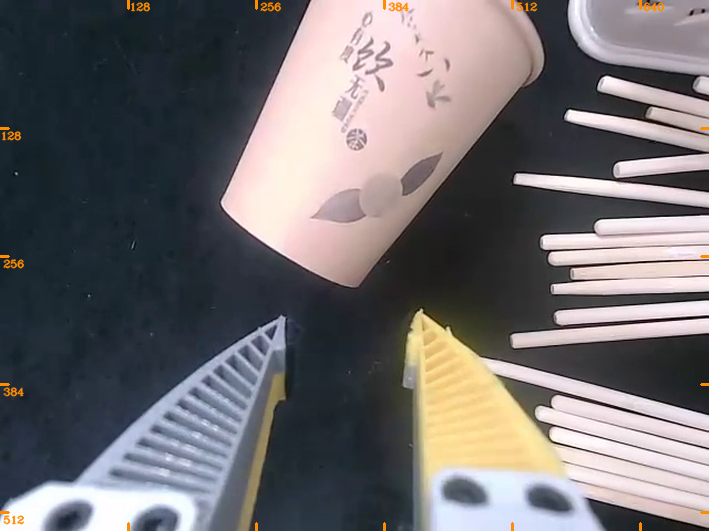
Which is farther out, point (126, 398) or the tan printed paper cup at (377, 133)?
Between point (126, 398) and the tan printed paper cup at (377, 133), the one lying at greater depth is point (126, 398).
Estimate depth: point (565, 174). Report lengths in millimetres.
Point (565, 174) lies at roughly 188 millimetres from the camera.
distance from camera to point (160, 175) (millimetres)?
Looking through the camera, point (160, 175) is about 199 millimetres away.
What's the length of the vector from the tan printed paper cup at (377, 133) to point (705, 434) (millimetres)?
The direct distance between the tan printed paper cup at (377, 133) and point (705, 434) works out to 164 millimetres.
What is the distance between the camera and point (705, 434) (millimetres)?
The depth of point (705, 434) is 182 millimetres.
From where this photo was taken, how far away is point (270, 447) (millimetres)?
The image puts point (270, 447) at a depth of 193 millimetres.
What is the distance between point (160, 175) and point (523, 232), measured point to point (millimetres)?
The distance of point (160, 175) from point (523, 232) is about 142 millimetres.
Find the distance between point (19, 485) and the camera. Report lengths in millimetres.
By my estimate, point (19, 485) is 200 millimetres from the camera.
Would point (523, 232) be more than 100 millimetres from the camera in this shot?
Yes
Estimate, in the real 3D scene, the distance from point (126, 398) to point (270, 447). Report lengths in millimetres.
A string stretched from point (126, 398) to point (270, 447) would measure 60 millimetres.
